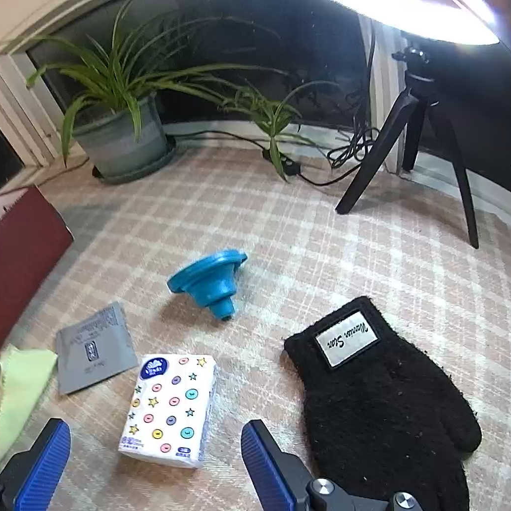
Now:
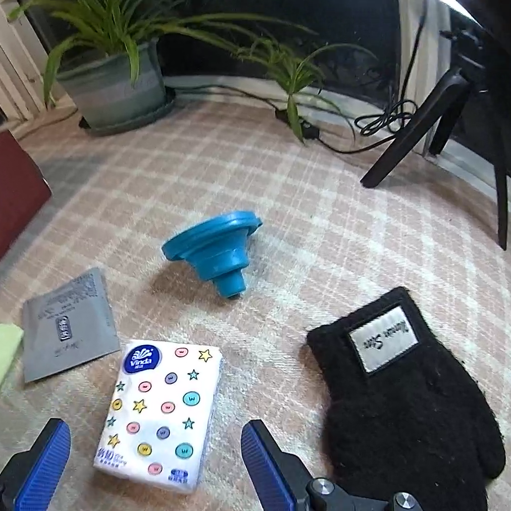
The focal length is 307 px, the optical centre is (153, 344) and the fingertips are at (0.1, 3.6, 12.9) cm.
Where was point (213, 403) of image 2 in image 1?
[210, 399]
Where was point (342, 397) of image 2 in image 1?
[313, 389]
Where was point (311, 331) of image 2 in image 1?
[287, 339]
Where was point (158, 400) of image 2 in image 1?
[166, 397]
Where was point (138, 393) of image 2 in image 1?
[151, 393]
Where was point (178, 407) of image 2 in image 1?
[182, 401]
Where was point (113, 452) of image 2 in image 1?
[133, 438]
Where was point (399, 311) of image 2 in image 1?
[359, 315]
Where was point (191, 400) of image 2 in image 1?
[191, 395]
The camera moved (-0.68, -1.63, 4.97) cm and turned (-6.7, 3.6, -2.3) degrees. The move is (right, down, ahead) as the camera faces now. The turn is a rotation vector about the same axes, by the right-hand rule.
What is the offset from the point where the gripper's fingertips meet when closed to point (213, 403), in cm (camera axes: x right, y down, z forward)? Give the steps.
In image 1: (210, 399)
Lens distortion: small
Corrected for the turn = (210, 399) rotated by (6.7, -3.6, 2.3) degrees = (188, 364)
Disparity in y = 364 - 403 = -39 px
Pixels from centre = 364 - 344 = 20 px
Depth = (focal length * move down - pixels from centre * move ahead) / disparity = (307 * (-1.63) - 20 * 4.97) / (-39) = (-500.41 - 99.4) / (-39) = -599.81 / (-39) = 15.4 cm
Right of the camera = (x - centre x) * depth / focal length = (213 - 153) * 15.4 / 307 = 3.0 cm
Down from the camera = (y - centre y) * depth / focal length = (403 - 344) * 15.4 / 307 = 3.0 cm
From the fingertips = (right, down, depth) - fingertips = (3.0, 3.0, 15.4) - (0.1, 3.6, 12.9) = (2.9, -0.6, 2.5) cm
Between the fingers? no
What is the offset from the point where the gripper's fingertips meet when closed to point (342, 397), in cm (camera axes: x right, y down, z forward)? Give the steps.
In image 1: (313, 389)
Lens distortion: too large to triangulate
Depth: about 13.3 cm
Right of the camera: about 9.6 cm
Down from the camera: about 2.7 cm
From the fingertips = (right, down, depth) - fingertips = (9.6, 2.7, 13.3) - (0.1, 3.6, 12.9) = (9.5, -0.9, 0.4) cm
Between the fingers? no
